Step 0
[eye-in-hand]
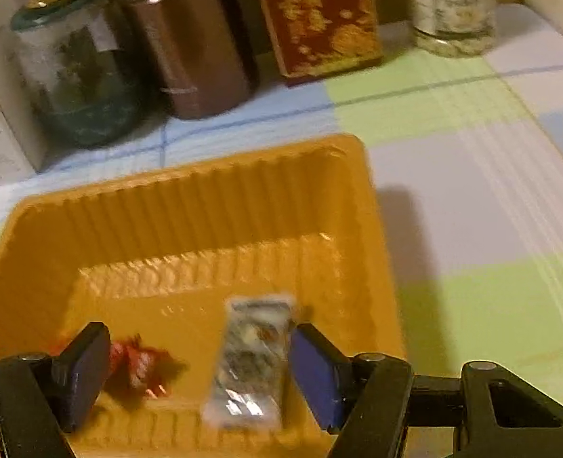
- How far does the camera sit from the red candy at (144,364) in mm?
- 289 millimeters
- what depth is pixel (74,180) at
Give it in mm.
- 481 millimeters
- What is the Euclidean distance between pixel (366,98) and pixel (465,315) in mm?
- 250 millimeters
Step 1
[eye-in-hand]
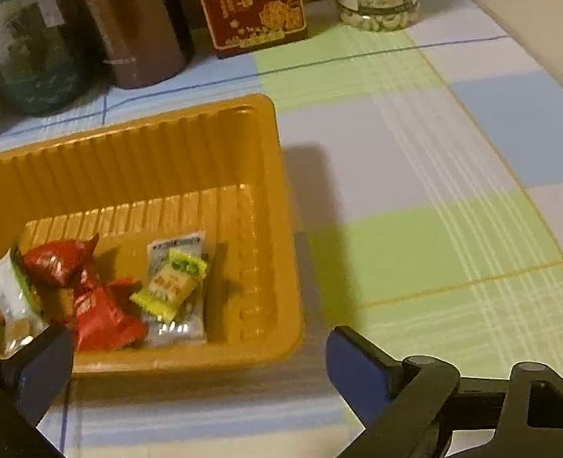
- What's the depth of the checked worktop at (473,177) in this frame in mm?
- 379 millimeters
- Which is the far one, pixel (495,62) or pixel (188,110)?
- Pixel (495,62)
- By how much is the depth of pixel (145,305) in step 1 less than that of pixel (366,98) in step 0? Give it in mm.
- 170 millimeters
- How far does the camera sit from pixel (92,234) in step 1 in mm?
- 393 millimeters
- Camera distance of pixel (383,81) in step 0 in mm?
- 483 millimeters
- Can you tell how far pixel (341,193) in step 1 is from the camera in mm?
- 387 millimeters
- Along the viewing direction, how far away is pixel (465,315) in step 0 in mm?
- 297 millimeters
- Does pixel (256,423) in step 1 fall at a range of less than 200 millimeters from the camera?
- No
